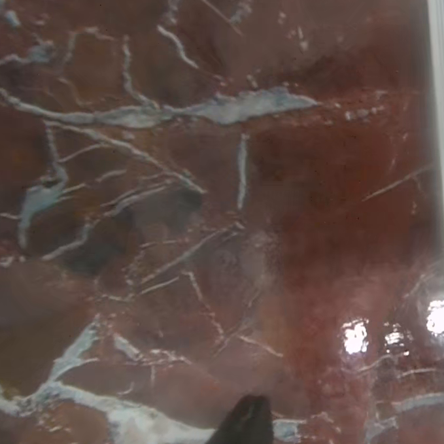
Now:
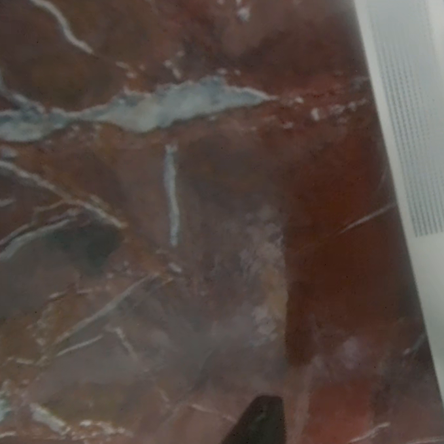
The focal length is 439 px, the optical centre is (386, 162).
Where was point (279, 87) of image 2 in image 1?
[324, 96]
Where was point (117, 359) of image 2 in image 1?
[187, 297]
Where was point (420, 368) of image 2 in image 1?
[416, 308]
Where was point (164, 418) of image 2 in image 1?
[217, 348]
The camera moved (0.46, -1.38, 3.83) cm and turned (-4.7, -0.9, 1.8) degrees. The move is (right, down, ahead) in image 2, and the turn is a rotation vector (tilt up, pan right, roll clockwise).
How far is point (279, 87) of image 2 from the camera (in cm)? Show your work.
Same point in image 1: (324, 96)
Lens distortion: small, but non-square pixels can throw off triangulation
Depth ~ 8.7 cm
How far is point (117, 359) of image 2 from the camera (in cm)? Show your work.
Same point in image 1: (187, 297)
Lens distortion: small, but non-square pixels can throw off triangulation
Depth ~ 10.6 cm
